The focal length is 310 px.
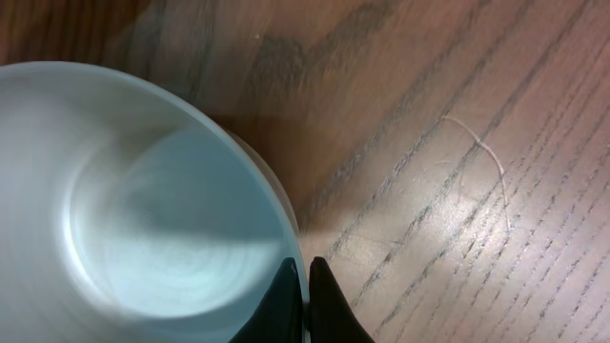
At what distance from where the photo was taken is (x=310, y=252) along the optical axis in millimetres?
118

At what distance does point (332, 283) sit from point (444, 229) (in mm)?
57

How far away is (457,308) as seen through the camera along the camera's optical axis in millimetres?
121

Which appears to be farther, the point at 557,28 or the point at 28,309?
the point at 28,309

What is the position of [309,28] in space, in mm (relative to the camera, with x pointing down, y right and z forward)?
(-46, 2, 99)

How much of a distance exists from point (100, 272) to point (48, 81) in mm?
74

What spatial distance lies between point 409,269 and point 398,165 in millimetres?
41

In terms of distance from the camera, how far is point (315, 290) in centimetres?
7.3

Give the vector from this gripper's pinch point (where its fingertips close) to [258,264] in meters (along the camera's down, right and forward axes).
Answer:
(0.001, -0.016, 0.022)

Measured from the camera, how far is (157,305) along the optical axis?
125mm

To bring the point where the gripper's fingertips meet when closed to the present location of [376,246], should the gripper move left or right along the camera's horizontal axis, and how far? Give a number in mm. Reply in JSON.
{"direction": "right", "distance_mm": 28}

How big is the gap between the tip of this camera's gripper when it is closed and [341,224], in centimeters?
2.9

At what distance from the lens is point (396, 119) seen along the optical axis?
10.5 cm

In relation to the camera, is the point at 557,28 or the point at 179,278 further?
the point at 179,278

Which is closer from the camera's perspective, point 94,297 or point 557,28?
point 557,28

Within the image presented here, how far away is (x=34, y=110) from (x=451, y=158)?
14.2 cm

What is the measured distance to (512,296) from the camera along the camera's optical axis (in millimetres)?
118

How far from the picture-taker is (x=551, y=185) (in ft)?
0.350

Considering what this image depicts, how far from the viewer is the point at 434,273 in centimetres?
11.8

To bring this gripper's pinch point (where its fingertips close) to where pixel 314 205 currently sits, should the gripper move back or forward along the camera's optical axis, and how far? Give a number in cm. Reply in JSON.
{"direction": "forward", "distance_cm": 1.9}

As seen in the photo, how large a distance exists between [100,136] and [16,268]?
0.197ft

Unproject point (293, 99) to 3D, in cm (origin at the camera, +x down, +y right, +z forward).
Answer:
(-2.4, -0.3, 10.5)

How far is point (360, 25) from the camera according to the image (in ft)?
0.322

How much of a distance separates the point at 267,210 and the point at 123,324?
0.259 feet

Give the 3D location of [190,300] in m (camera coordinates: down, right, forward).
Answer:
(0.052, -0.045, 0.124)
